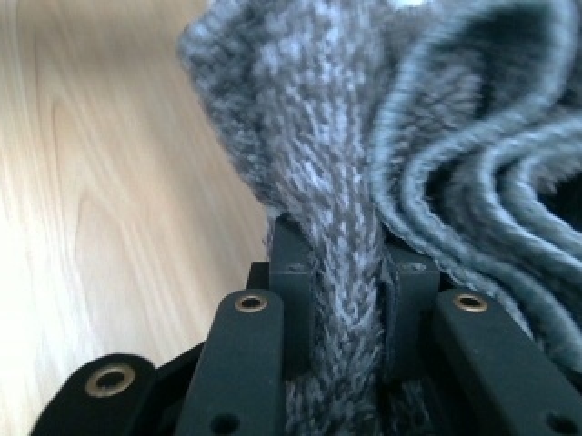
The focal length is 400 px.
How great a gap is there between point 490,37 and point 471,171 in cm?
3.1

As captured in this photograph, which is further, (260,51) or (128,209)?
(128,209)

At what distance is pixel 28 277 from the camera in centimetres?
17.5

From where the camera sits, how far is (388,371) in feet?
0.265

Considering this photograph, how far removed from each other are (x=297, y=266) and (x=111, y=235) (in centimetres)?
13.1

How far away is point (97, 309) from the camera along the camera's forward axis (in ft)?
0.555

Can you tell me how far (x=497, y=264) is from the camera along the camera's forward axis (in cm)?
8.7

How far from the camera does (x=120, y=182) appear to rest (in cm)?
19.0

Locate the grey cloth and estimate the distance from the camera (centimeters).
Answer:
(330,182), 8.5 centimeters

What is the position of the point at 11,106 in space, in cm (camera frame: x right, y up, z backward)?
(-14.4, 5.8, -20.8)

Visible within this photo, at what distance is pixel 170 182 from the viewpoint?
0.189 metres

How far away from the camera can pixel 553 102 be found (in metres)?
0.088

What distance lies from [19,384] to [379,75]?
17.7 centimetres

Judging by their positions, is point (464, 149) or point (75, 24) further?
point (75, 24)

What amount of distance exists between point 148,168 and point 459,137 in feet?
0.486

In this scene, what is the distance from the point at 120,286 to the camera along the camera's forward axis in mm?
172

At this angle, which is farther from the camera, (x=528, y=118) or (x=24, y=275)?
(x=24, y=275)

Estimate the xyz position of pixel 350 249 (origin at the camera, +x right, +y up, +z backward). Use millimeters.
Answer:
(13, -7, -83)
